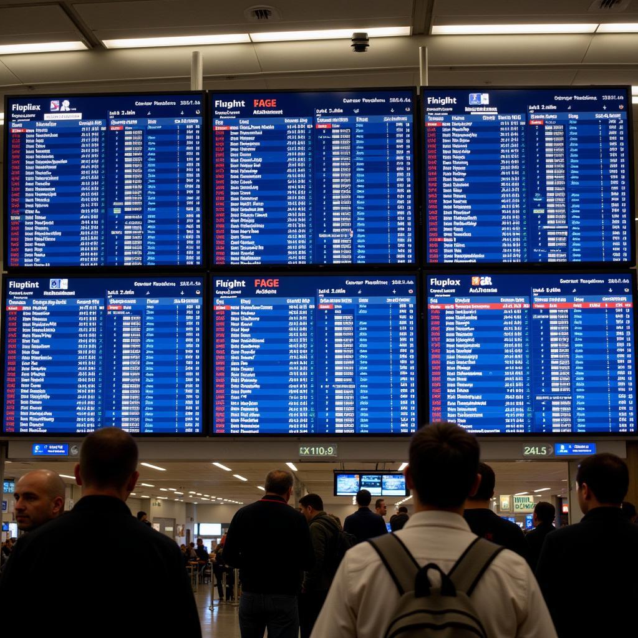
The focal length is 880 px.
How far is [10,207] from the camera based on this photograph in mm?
5979

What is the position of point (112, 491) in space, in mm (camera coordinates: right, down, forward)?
(-564, 472, 2404)

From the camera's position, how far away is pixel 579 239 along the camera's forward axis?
577 centimetres

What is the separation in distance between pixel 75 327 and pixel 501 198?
296 centimetres

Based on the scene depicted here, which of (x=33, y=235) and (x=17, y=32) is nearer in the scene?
(x=33, y=235)

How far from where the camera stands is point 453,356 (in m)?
5.70

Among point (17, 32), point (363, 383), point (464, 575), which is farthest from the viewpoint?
point (17, 32)

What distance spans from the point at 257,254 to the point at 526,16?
3.03 m

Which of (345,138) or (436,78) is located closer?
(345,138)

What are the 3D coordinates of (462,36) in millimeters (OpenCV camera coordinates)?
(1193, -2350, 7312)

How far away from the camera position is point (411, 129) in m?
5.90

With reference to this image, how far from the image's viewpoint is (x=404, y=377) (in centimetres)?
568

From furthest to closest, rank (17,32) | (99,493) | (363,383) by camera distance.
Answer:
(17,32) > (363,383) > (99,493)

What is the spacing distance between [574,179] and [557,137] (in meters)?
0.31

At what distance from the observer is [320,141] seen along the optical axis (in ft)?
19.5

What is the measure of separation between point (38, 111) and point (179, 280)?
61.6 inches

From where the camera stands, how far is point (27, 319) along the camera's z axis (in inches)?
232

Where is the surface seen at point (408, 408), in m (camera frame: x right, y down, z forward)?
(0.57, 0.57, 5.64)

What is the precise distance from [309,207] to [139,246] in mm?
1173

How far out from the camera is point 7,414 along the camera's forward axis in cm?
580

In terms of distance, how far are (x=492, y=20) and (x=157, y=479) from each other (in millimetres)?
19770

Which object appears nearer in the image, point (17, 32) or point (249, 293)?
point (249, 293)

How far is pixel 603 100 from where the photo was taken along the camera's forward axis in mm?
5914
